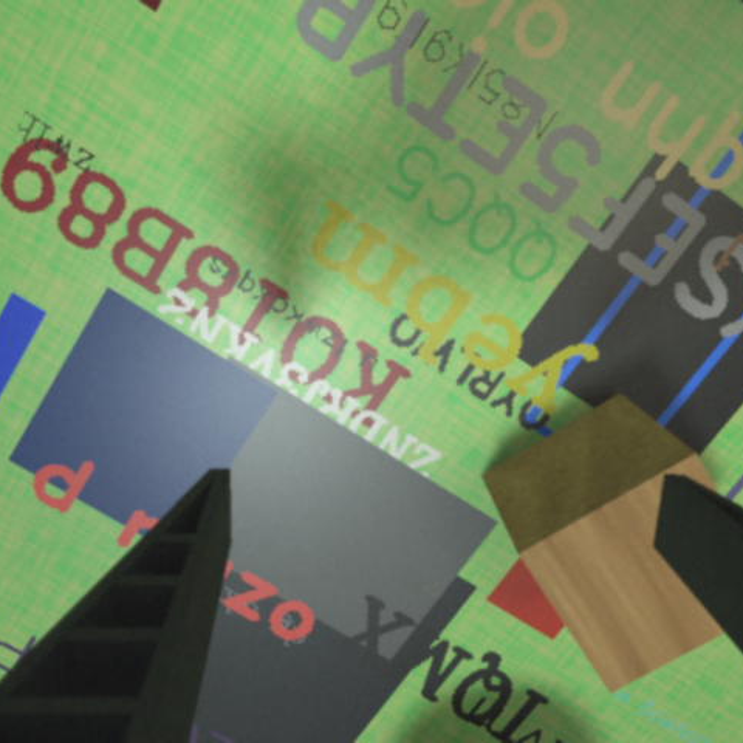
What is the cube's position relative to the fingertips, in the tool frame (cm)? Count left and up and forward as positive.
-4.0, -2.1, 2.8

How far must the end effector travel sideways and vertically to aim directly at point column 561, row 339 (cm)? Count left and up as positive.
-4.2, 1.3

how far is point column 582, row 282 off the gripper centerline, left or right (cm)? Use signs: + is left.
-4.6

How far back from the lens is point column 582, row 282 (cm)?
19.1

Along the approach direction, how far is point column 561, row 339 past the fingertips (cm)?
7.1

